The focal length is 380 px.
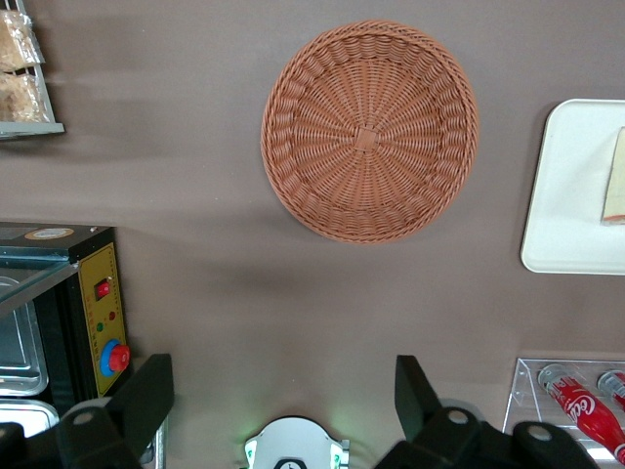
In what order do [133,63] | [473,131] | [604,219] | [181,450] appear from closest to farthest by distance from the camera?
[473,131] < [133,63] < [604,219] < [181,450]

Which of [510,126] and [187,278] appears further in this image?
[187,278]

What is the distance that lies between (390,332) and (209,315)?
316mm

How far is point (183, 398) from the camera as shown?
711 mm

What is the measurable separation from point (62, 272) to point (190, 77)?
1.041 ft

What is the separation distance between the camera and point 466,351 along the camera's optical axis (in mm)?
668

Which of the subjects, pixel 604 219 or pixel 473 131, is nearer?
pixel 473 131

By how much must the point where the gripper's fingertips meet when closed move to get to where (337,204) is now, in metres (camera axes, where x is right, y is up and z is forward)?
(0.046, 0.106, 0.417)

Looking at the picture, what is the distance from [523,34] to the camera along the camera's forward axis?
1.709ft

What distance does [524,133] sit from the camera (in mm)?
559

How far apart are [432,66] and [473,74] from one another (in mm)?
80

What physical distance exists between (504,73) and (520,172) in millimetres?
146

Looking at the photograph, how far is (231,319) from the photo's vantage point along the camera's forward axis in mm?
660

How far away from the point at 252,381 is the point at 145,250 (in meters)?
0.303

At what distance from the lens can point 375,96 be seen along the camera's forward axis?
0.537 m

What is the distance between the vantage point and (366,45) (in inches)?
19.64

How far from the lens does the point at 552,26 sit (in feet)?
1.697

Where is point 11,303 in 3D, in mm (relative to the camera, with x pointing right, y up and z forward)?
(-317, -66, 393)

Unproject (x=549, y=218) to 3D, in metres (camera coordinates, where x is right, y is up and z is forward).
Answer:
(0.368, 0.033, 0.592)

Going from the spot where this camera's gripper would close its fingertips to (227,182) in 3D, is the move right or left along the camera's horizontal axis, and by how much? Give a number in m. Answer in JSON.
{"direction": "left", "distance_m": 0.125}

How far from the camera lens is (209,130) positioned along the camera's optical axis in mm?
568

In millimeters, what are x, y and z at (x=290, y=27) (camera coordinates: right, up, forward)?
(-34, 295, 525)

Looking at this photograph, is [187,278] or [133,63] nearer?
[133,63]

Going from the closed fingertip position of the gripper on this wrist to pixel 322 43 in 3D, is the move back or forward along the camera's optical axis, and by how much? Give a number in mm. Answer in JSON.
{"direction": "forward", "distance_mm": 318}

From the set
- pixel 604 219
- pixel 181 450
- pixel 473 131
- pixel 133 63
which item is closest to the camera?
pixel 473 131

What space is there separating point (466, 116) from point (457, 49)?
104 mm

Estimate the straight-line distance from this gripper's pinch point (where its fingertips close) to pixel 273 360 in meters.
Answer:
0.548
